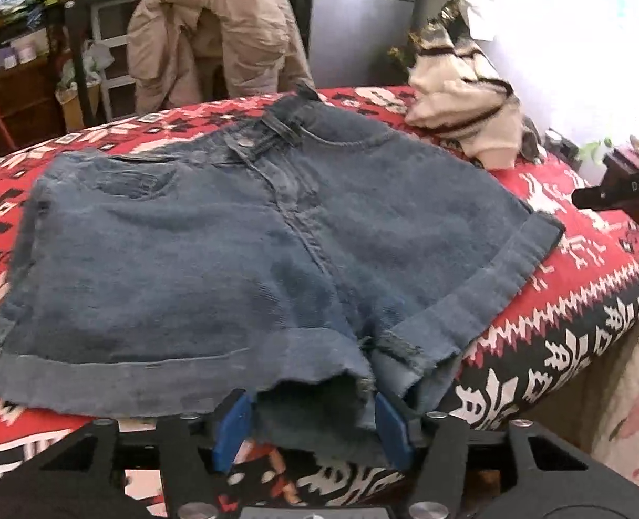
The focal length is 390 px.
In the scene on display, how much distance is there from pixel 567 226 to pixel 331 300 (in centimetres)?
31.6

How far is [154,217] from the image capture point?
28.4 cm

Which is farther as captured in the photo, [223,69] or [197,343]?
[223,69]

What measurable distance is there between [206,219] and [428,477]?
0.265m

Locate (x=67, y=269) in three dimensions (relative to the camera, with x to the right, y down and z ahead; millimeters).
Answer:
(-170, 2, 225)

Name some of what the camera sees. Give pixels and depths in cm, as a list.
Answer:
- denim shorts (263, 256): 26.5 cm
- red patterned blanket (578, 277): 31.6 cm

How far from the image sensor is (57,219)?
240mm

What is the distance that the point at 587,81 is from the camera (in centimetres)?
94.2

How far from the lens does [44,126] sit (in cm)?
135.5

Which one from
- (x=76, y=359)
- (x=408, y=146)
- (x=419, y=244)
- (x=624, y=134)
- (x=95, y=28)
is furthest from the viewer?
(x=95, y=28)

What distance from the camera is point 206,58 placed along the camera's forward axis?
109.5 centimetres

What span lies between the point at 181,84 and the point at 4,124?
952mm

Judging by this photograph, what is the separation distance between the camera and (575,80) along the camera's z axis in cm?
98.9

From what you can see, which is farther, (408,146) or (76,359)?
(408,146)

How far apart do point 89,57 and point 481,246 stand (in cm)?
180.0

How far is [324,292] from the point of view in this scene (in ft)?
0.797

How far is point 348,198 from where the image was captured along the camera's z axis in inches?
13.65

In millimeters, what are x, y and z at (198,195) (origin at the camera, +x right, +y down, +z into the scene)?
(-106, -58, 331)
